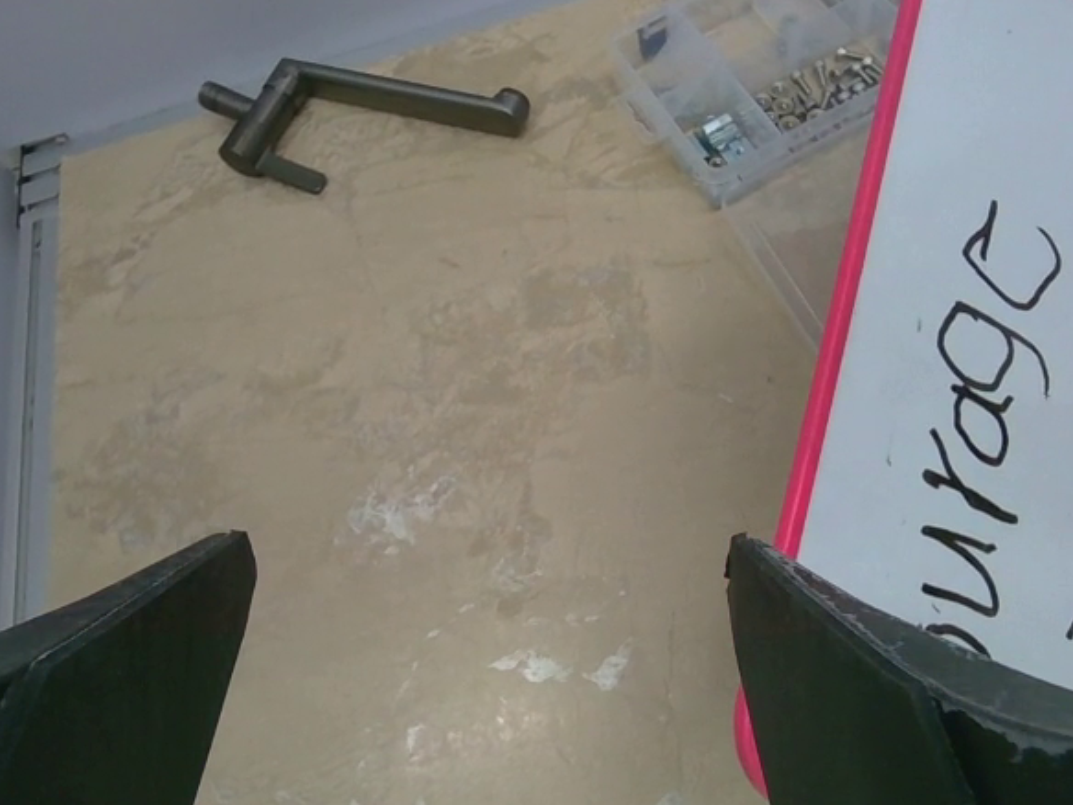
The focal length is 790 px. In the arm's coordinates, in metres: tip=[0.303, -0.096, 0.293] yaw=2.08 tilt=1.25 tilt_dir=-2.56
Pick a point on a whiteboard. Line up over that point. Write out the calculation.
Whiteboard: at (1042, 489)
Where the gripper would land: (613, 680)
Gap right in the image ≈ 0.165 m
Gap up in the image ≈ 0.052 m
Image right, in the arm's axes = (cos(yaw), sin(yaw)) = (cos(2.08), sin(2.08)) = (-0.487, 0.873)
Image up, in the arm's axes = (-sin(yaw), cos(yaw)) = (-0.873, -0.487)
Move = gap right * image right + gap up * image up = 0.165 * (-0.487, 0.873) + 0.052 * (-0.873, -0.487) = (-0.126, 0.119) m
New position = tip + move = (0.303, -0.096) + (-0.126, 0.119) = (0.177, 0.023) m
Distance to move = sqrt((-0.126)^2 + 0.119^2) = 0.173 m
Lined up before the move (within 0.02 m)? 0.173 >= 0.02, so no
